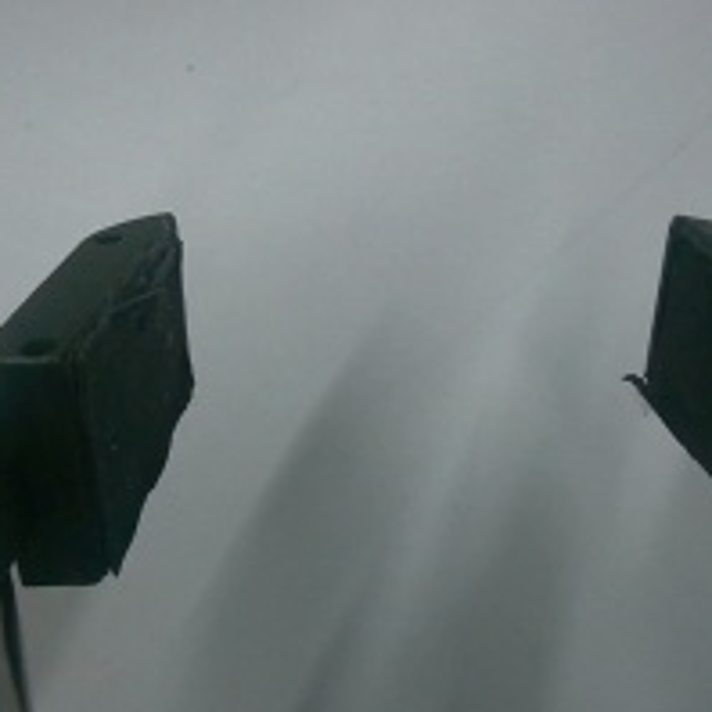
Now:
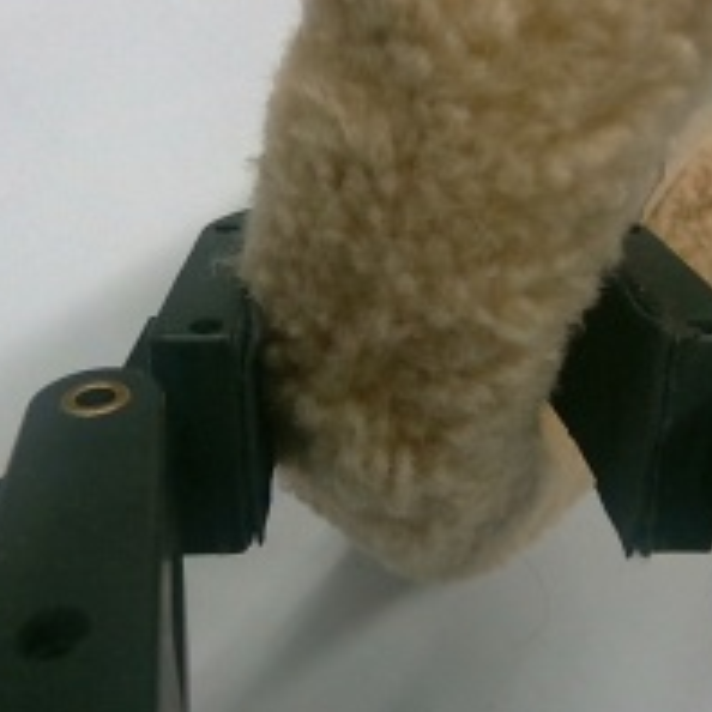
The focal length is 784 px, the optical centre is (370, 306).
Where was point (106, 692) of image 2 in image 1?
on the gripper
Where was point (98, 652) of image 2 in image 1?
on the gripper
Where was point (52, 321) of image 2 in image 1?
out of view
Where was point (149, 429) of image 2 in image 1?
on the gripper
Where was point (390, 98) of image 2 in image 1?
out of view
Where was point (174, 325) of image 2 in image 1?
on the gripper
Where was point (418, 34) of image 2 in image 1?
out of view
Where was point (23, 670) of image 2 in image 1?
on the gripper
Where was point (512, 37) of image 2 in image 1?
out of view
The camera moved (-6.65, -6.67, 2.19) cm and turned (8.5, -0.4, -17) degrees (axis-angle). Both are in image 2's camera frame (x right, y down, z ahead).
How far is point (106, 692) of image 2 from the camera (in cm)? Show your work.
Same point in image 1: it moves with the camera, so can't triangulate
Estimated depth: about 4.8 cm
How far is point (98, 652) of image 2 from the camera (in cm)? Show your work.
Same point in image 1: it moves with the camera, so can't triangulate
Estimated depth: about 5.0 cm
